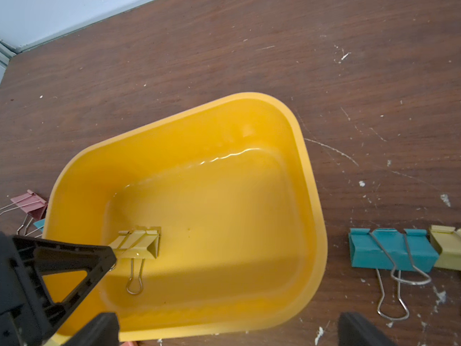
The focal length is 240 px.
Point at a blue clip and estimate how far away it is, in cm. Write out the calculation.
Location: (369, 244)
Edges: (393, 268), (394, 229)
Span in pixels = √((394 - 393)² + (268 - 229)²) = 39 px
Actual span ≈ 2.9 cm
Distance = focal length · actual span / span in pixels = 240 · 2.9 / 39 = 17.8 cm
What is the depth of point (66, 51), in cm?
50.0
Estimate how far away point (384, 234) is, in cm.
19.1
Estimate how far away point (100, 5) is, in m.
0.457
